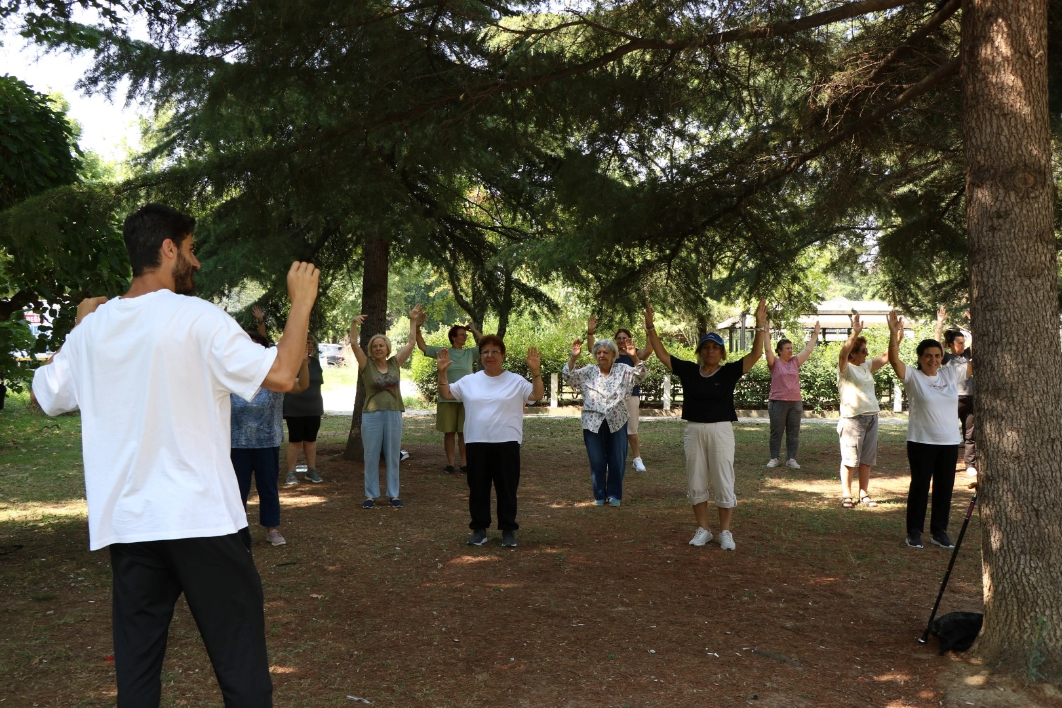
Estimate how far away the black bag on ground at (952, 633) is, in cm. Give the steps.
Opposite edges: (928, 629), (980, 629)
Physical size ≈ 29.5 cm
Apparent size = 980 − 928 = 52 px
Focal length ≈ 870 px
Depth = focal length × physical size ÷ apparent size = 870 × 29.5 ÷ 52 = 493.6 cm
